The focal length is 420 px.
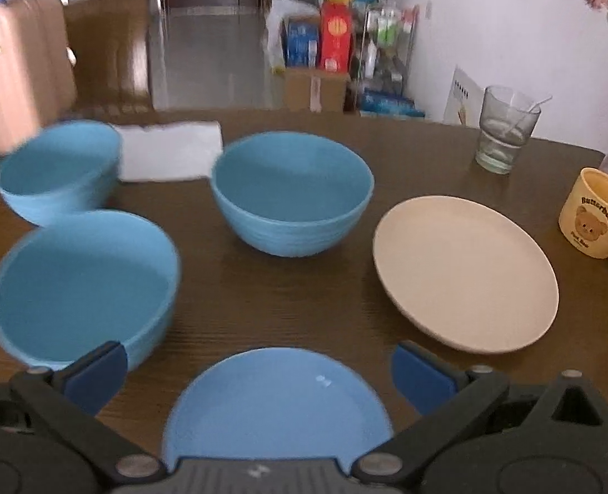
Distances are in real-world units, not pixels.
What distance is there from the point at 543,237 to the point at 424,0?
170.0 cm

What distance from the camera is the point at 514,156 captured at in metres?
0.552

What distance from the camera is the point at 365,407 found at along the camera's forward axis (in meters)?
0.271

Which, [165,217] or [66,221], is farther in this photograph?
[165,217]

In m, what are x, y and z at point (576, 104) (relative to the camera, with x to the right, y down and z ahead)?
(0.689, -0.345, 0.824)

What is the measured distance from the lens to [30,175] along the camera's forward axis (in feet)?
1.345

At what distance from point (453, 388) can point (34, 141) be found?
0.506 m

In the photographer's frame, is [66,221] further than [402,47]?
No

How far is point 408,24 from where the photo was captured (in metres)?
1.818

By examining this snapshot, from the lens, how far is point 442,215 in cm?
44.6

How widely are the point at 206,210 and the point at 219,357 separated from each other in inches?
7.35

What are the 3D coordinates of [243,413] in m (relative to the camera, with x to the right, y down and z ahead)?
(-0.041, 0.118, 0.274)

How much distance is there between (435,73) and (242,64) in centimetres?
179.5

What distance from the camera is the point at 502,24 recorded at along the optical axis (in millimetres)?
1103

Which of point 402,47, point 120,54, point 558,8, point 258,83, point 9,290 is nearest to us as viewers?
point 9,290

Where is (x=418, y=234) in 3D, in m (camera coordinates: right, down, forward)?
(0.122, -0.013, 0.427)

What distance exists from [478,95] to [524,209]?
0.960 meters

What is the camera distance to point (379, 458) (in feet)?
0.205

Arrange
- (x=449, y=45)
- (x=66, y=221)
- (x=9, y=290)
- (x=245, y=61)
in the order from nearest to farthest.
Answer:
1. (x=9, y=290)
2. (x=66, y=221)
3. (x=449, y=45)
4. (x=245, y=61)

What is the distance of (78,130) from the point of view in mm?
434

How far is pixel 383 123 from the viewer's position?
63.7 cm

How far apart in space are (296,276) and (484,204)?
0.934ft

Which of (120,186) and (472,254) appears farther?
(120,186)
